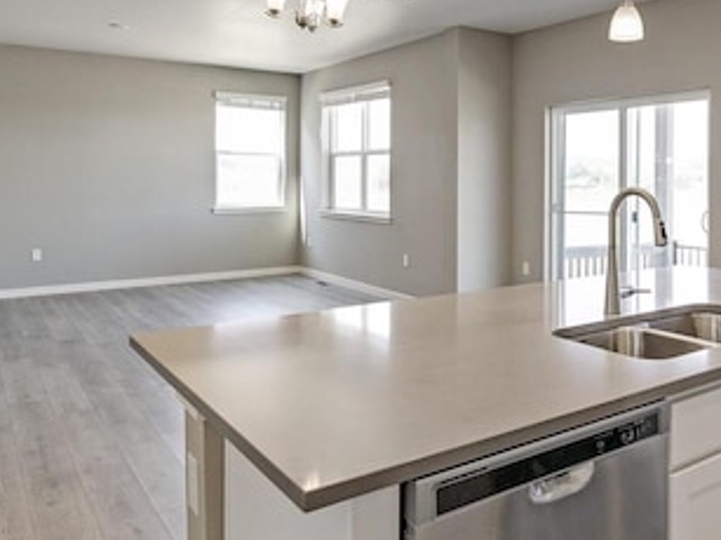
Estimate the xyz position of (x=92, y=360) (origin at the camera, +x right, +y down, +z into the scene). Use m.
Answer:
(-1.74, 0.57, 5.26)

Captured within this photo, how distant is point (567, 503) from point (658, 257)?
424 cm

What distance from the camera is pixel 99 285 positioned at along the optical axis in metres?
8.26

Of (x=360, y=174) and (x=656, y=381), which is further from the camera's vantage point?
(x=360, y=174)

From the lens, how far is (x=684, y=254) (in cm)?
469

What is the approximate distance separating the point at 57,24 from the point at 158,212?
2.49 meters

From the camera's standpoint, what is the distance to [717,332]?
202cm

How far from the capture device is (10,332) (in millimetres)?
6290

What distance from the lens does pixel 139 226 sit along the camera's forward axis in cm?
835

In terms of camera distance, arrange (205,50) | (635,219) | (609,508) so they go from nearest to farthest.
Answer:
1. (609,508)
2. (635,219)
3. (205,50)

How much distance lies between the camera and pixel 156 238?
8.45 m

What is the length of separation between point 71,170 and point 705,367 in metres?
7.69

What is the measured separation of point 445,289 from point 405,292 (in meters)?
0.74

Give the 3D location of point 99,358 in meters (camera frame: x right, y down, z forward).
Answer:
(-1.72, 0.57, 5.31)

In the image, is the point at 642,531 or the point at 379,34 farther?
the point at 379,34

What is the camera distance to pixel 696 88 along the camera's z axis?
4287 millimetres

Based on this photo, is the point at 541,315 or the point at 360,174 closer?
the point at 541,315

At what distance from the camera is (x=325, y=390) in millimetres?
1396

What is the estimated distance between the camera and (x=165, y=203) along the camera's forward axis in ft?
27.6

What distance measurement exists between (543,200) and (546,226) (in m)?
0.23

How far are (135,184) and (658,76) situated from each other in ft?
19.4

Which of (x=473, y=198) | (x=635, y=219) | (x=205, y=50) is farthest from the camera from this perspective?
(x=205, y=50)

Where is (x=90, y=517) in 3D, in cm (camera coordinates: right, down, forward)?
(-95, 90, 294)
